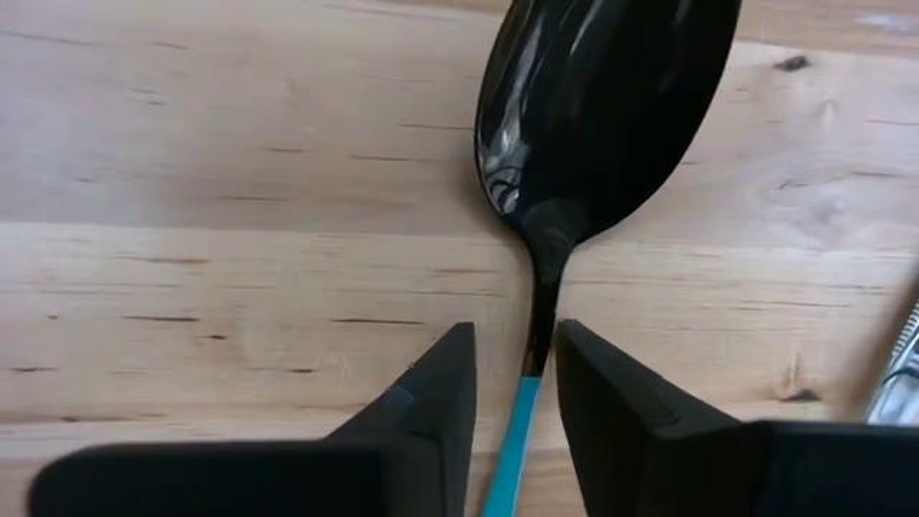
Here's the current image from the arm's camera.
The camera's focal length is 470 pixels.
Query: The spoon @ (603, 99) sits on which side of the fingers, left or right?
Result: right
